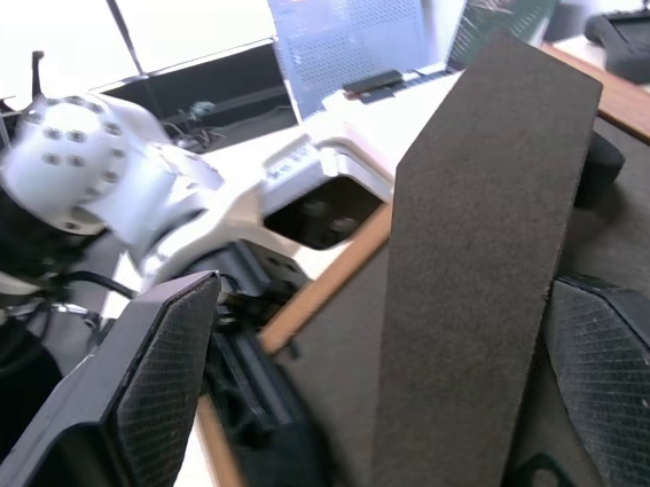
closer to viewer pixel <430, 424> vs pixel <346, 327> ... pixel <430, 424>
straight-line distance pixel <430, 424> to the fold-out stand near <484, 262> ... 1.5 inches
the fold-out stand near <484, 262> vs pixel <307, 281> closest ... the fold-out stand near <484, 262>
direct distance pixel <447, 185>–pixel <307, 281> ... 3.4 inches
